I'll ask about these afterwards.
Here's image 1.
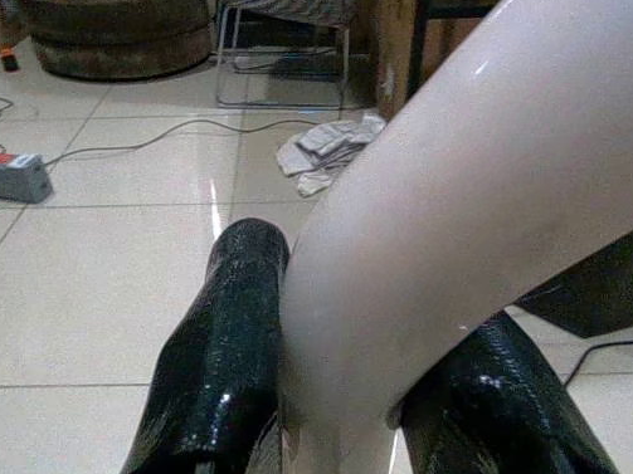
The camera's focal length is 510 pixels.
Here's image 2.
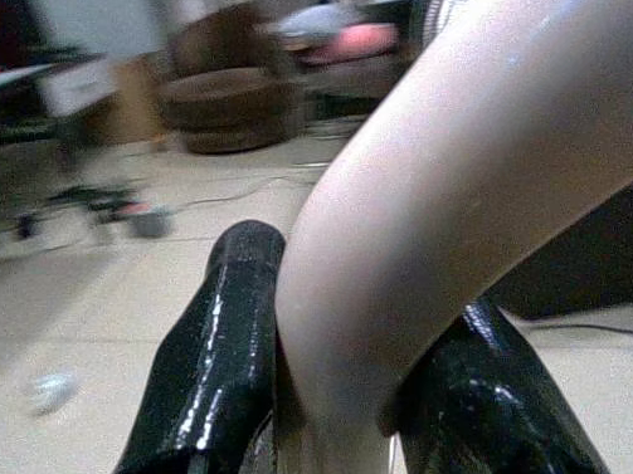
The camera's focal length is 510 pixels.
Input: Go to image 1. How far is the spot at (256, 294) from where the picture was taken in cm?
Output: around 6.5cm
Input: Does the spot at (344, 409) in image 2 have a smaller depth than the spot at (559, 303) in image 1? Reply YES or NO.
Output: YES
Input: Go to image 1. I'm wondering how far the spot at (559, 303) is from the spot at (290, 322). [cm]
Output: around 95.2cm
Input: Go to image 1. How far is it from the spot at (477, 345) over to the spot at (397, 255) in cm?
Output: around 1.6cm
